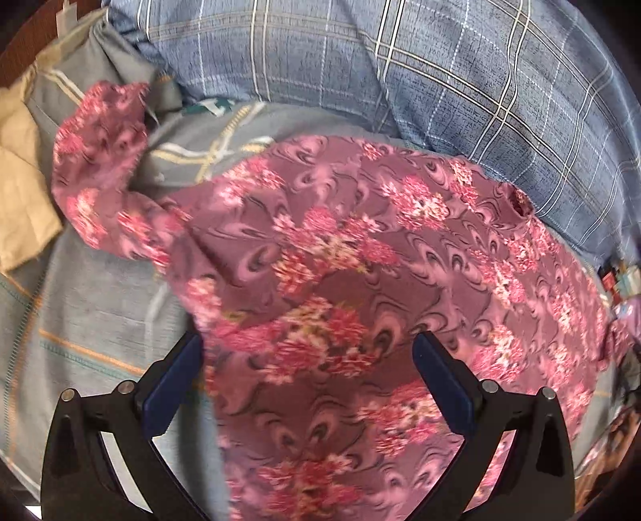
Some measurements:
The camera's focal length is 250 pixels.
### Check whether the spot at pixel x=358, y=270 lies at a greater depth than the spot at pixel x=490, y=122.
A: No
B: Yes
A: No

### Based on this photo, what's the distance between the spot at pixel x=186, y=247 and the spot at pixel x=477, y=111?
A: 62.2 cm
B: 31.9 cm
B: 31.9 cm

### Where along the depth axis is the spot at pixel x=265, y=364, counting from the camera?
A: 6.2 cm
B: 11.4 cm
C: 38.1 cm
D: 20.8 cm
B: 11.4 cm

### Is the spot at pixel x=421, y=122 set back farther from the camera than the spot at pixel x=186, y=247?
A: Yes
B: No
A: Yes

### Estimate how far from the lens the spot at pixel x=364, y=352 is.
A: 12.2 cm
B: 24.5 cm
A: 12.2 cm

